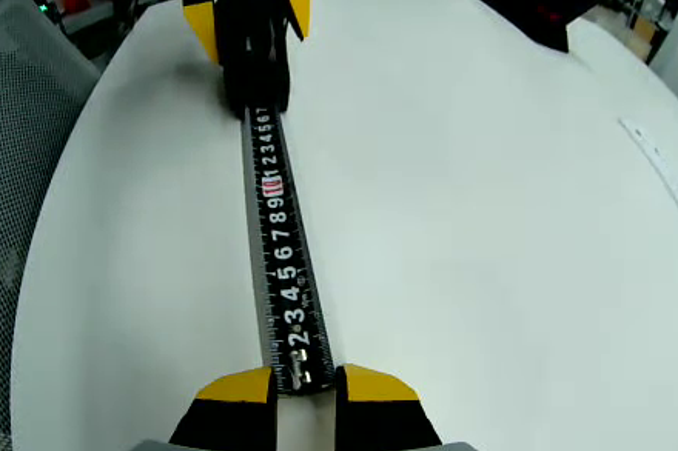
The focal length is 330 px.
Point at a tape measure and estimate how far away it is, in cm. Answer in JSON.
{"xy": [288, 300], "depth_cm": 13.5}
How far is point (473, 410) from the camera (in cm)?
10.9
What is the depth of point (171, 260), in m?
0.158
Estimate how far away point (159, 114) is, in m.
0.237
